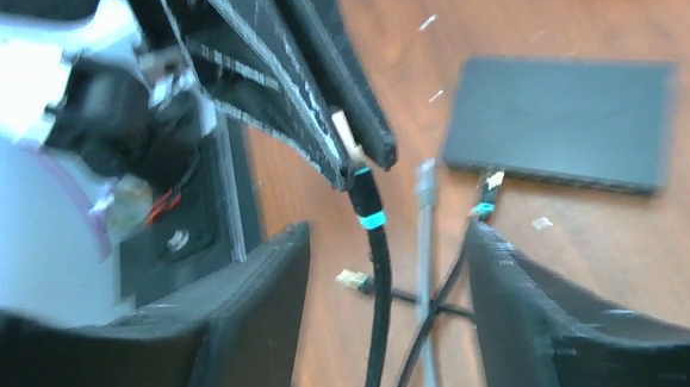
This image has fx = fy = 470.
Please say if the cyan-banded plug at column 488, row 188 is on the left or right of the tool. Right.
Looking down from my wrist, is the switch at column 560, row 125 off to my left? No.
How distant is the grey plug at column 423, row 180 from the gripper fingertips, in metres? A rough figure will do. 0.25 metres.
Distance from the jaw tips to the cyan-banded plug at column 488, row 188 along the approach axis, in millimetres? 140 millimetres.
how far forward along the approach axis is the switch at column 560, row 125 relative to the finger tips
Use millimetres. 172 millimetres.
